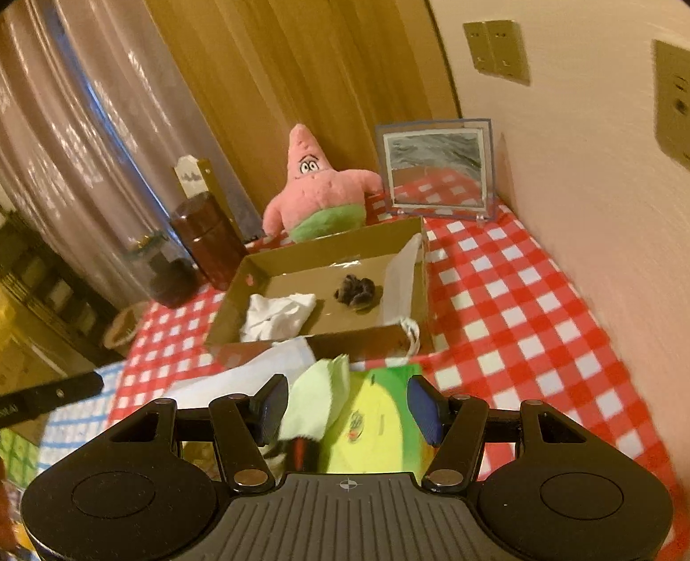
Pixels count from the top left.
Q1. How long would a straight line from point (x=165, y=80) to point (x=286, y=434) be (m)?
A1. 1.613 m

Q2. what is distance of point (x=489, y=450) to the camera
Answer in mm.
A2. 277 mm

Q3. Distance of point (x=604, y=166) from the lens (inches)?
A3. 9.6 in

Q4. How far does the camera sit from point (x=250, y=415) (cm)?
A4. 8.8 cm

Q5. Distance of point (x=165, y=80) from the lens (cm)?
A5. 117.9 cm

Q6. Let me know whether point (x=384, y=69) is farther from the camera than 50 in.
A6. no

